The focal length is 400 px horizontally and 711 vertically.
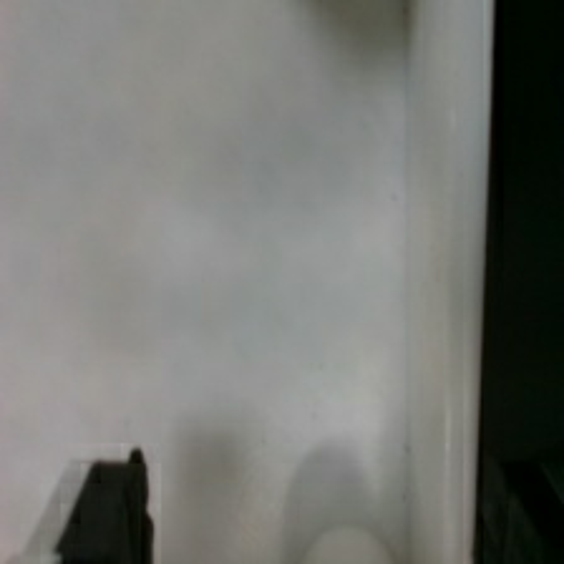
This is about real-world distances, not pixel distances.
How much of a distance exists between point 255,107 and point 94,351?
0.175 feet

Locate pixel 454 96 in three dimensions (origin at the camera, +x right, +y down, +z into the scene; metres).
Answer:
(0.039, -0.024, 0.093)

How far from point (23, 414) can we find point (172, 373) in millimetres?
38

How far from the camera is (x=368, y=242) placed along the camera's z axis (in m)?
0.100

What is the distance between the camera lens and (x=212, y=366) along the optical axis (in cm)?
10.3

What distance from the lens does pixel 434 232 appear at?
0.099 meters

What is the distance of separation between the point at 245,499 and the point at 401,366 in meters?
0.047

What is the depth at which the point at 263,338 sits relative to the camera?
10.3 cm

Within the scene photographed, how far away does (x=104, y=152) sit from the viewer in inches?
3.70

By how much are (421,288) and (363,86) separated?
33 millimetres

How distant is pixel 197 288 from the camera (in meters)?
0.101

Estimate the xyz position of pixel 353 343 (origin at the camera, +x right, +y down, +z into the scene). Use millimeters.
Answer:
(18, 10, 104)

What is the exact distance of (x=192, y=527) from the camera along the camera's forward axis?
0.109 m

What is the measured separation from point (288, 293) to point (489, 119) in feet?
0.175

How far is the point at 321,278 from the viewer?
101mm

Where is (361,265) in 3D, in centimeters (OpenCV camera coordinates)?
(1.9, -0.2, 10.1)

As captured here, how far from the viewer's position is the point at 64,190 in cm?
9.5

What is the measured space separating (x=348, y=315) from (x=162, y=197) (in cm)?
4.9
